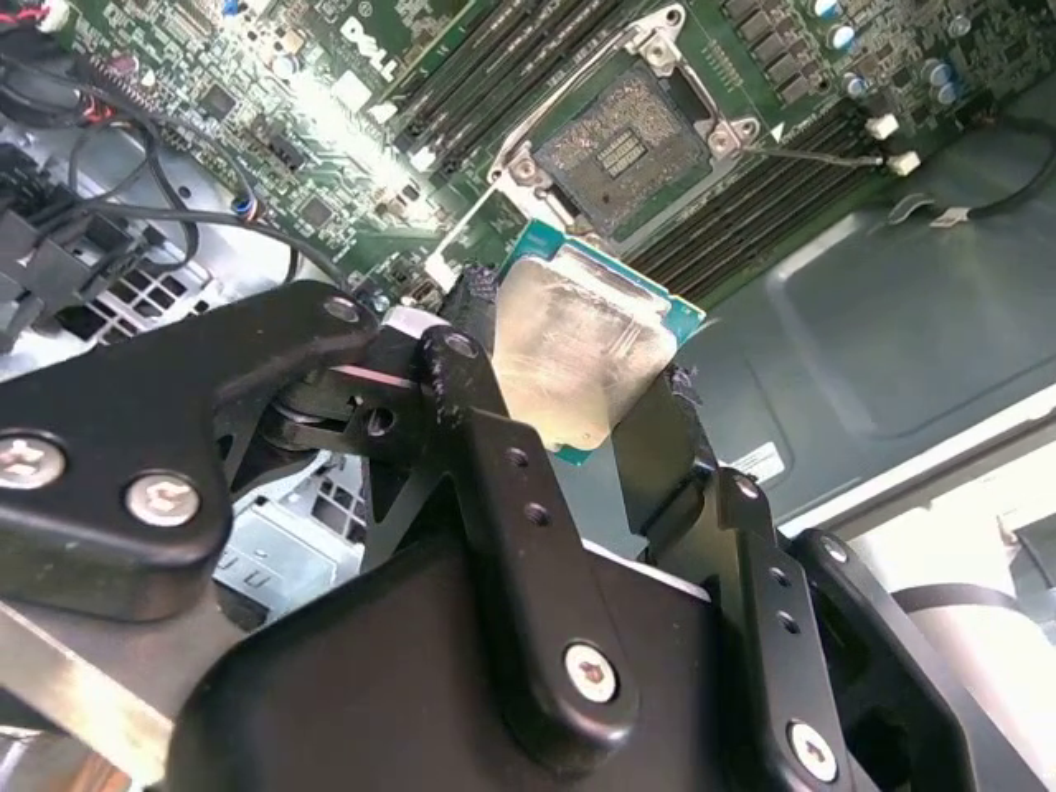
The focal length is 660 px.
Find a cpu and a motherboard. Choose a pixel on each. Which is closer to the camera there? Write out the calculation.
Cpu: at (589, 362), depth ≈ 14.8 cm
Motherboard: at (367, 47), depth ≈ 26.1 cm
Comparison: 14.8 < 26.1
Closer: cpu
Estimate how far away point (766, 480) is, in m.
0.236
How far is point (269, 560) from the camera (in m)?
0.320
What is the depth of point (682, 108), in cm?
27.0
